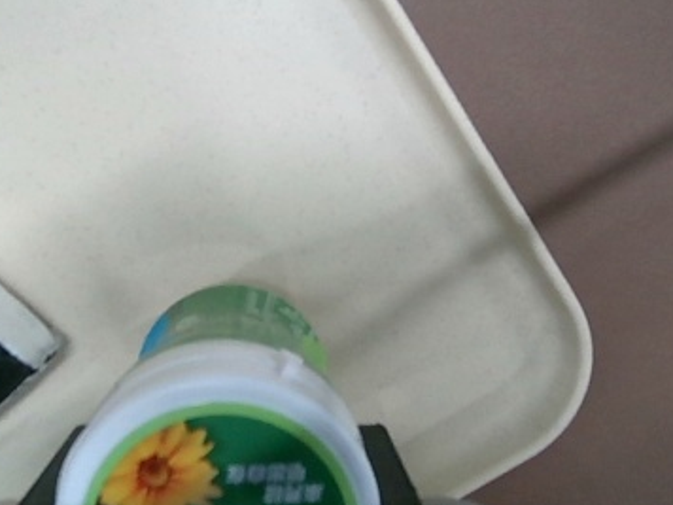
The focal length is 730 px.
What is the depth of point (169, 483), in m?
0.118
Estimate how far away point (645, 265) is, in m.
0.209
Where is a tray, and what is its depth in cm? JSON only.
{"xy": [146, 76], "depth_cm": 19.8}
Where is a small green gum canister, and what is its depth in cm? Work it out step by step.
Pixel: (218, 492)
Endpoints: (63, 470), (371, 470)
Apparent size = 371 - 63 = 308 px
True size ≈ 5.0 cm
Distance from the camera = focal length × true size / apparent size = 730 × 5.0 / 308 = 11.9 cm
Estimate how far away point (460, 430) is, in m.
0.217
